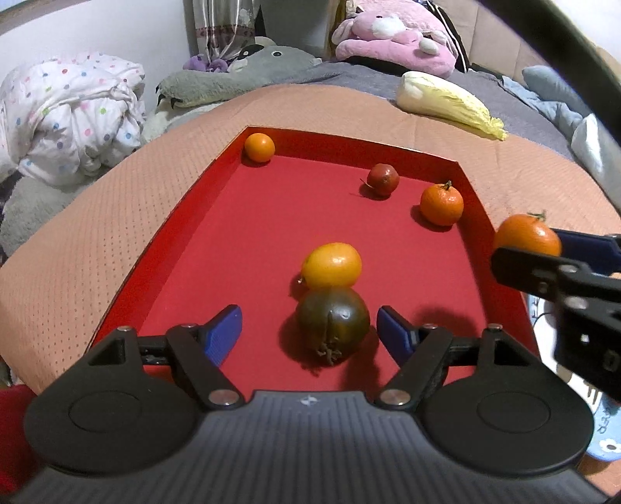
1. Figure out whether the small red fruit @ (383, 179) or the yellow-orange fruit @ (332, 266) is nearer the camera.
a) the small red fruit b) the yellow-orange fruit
b
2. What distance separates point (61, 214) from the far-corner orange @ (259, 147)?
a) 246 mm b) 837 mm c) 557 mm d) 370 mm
a
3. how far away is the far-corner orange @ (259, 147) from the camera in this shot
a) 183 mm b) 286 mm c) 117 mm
b
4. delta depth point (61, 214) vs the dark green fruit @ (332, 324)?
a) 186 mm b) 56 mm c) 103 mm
c
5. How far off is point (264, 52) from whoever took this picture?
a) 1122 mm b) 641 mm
a
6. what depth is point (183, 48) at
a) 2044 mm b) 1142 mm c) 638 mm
b
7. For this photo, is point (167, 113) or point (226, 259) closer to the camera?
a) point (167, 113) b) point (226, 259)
b
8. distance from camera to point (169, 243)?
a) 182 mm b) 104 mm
a
